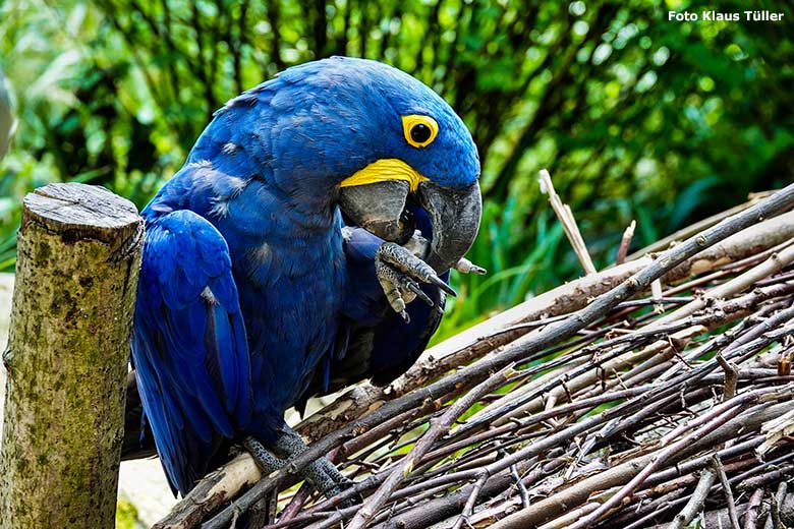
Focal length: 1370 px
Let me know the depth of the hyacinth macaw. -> 34.3 in.
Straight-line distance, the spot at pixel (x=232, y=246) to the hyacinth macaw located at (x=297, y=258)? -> 1.7 in.
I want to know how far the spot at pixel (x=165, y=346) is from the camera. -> 33.6 in.
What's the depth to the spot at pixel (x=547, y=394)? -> 34.6 in.
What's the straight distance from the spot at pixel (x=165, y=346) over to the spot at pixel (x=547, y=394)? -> 9.6 in.
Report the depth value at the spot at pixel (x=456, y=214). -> 33.6 in.
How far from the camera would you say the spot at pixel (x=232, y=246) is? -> 34.0 in.
